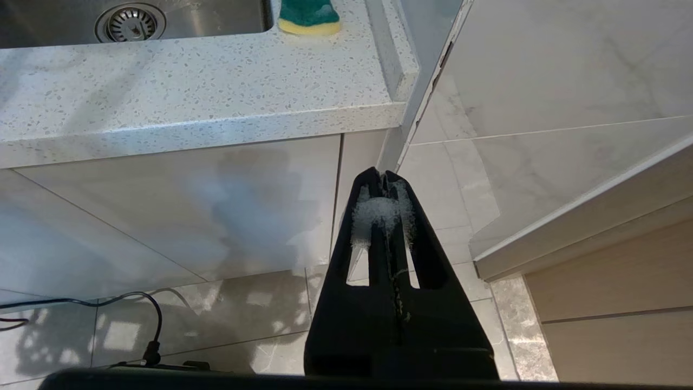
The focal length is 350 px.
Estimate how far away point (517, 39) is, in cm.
23.0
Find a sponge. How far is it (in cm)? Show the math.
Position in the image: (309, 18)
Endpoints: (279, 17), (339, 17)
Size in pixels = 339 - 279 = 60 px
Physical size ≈ 5.4 cm
Depth = focal length × physical size / size in pixels = 350 × 5.4 / 60 = 31.5 cm
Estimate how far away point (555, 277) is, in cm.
87.9
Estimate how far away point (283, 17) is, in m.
0.313
